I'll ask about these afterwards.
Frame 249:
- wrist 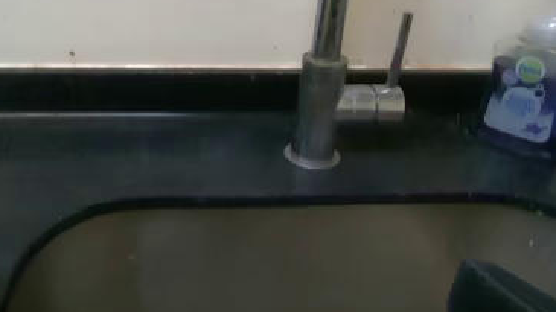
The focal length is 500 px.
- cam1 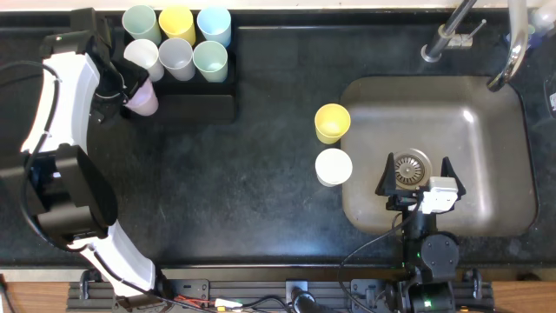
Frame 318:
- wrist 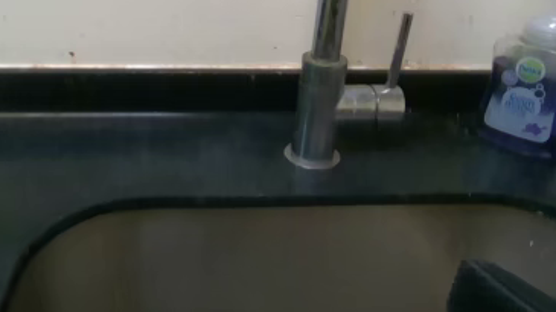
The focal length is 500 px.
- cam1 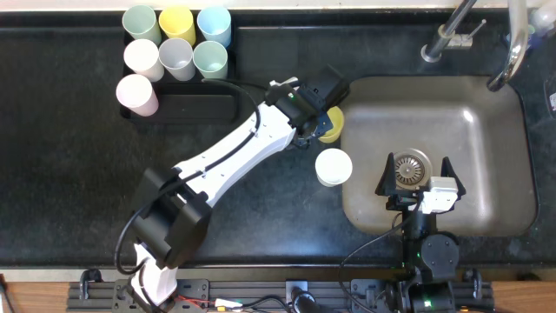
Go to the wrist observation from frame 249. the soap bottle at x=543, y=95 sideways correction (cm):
28.7 to the right
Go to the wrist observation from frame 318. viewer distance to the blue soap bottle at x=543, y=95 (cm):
43.3
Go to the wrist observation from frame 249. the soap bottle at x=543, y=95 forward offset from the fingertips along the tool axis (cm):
31.6
